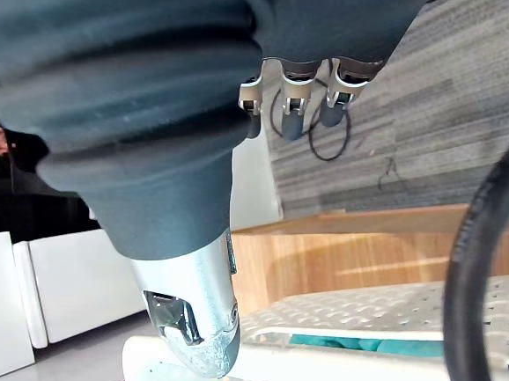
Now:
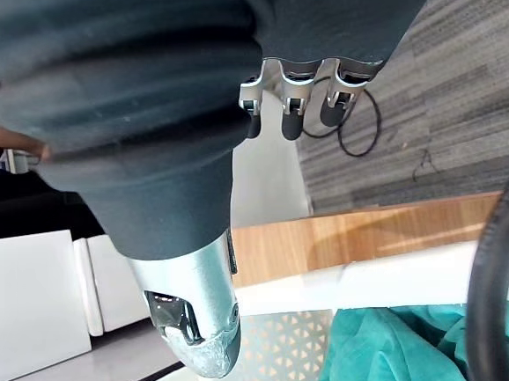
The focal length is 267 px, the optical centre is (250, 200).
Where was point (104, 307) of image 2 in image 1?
[48, 317]
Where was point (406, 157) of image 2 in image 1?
[373, 165]
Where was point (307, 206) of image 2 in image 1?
[277, 207]
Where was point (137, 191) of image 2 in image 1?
on the gripper
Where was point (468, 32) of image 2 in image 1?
[437, 46]
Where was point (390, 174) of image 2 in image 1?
[357, 180]
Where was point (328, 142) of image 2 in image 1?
[299, 144]
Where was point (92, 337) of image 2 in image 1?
[35, 349]
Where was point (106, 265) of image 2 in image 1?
[52, 271]
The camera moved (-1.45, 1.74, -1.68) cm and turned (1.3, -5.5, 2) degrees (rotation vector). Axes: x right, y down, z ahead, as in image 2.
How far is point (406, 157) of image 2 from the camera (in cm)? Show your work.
In image 1: (373, 165)
Lens distortion: small
Without the rotation = (373, 165) rotated by (-1.3, 5.5, -2) degrees = (404, 165)
Parallax in y = 165 - 157 = 8 px, too small to triangulate
Depth ≈ 59.0 cm
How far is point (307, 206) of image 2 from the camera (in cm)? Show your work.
In image 1: (277, 207)
Lens distortion: small
Without the rotation = (277, 207) rotated by (-1.3, 5.5, -2) degrees = (304, 212)
Parallax in y = 212 - 206 = 6 px, too small to triangulate
Depth ≈ 81.5 cm
